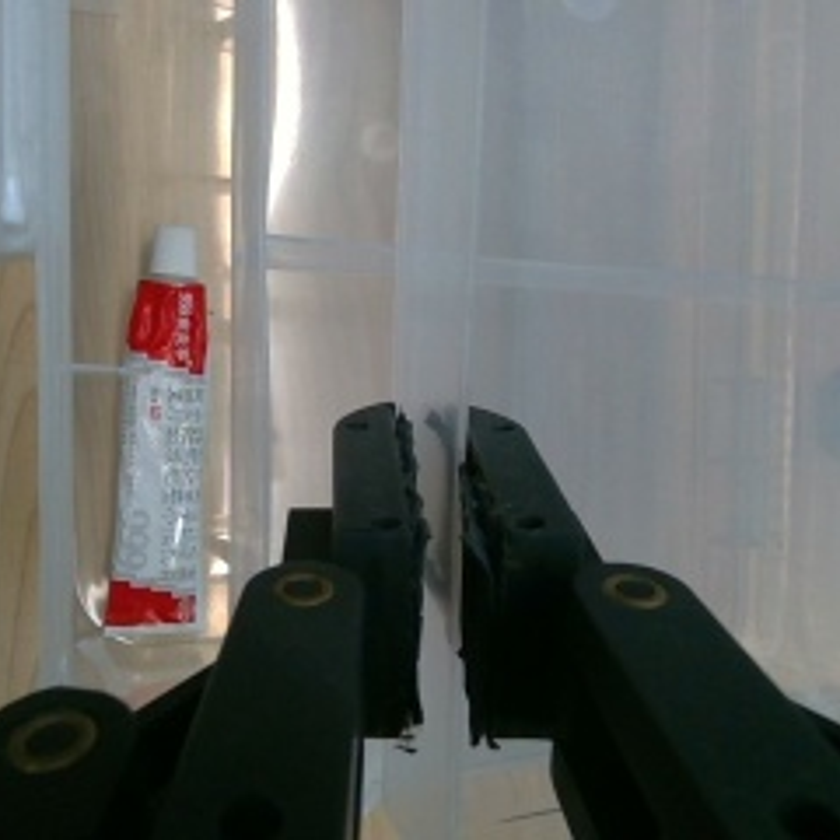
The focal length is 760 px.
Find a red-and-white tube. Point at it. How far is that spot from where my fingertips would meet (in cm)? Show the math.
Where the fingertips would meet: pixel (416, 463), depth ≈ 11.2 cm
Red-and-white tube: pixel (155, 460), depth ≈ 24.1 cm
Ahead = object depth − fingertip depth = 24.1 − 11.2 = 12.9 cm
Right of the fingertips ≈ -7.2 cm
Down from the fingertips ≈ 0.6 cm
Total distance = √(ahead² + right² + down²) = √(12.9² + (-7.2)² + 0.6²) = 14.8 cm
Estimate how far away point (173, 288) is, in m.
0.237
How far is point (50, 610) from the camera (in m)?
0.247
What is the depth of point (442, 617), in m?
0.087
